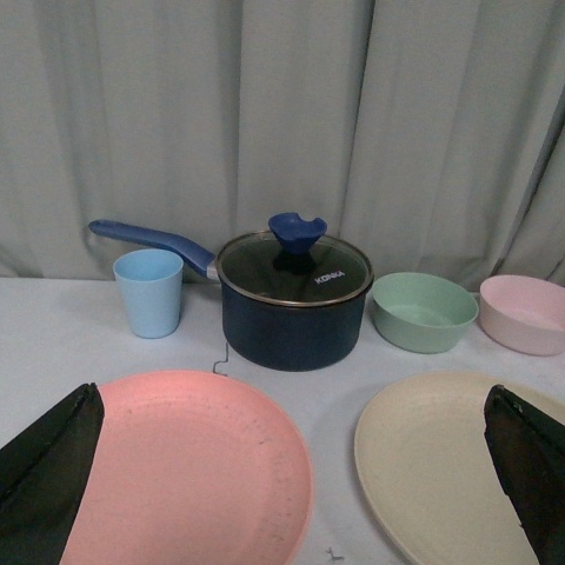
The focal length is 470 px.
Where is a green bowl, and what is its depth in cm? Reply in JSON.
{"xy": [423, 312], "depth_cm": 59.1}
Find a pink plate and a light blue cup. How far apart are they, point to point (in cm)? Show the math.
Pink plate: pixel (200, 476), depth: about 38.0 cm
Light blue cup: pixel (155, 308), depth: about 51.5 cm
Gap in the image plane: about 14.3 cm
Depth gap = 51.5 - 38.0 = 13.5 cm
Straight-line distance = sqrt(gap in the image plane^2 + depth gap^2) = sqrt(14.3^2 + 13.5^2) = 19.7 cm
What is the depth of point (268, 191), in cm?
55.2
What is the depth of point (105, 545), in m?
0.329
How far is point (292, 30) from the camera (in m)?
0.451
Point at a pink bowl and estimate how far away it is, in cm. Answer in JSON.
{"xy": [525, 303], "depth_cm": 59.9}
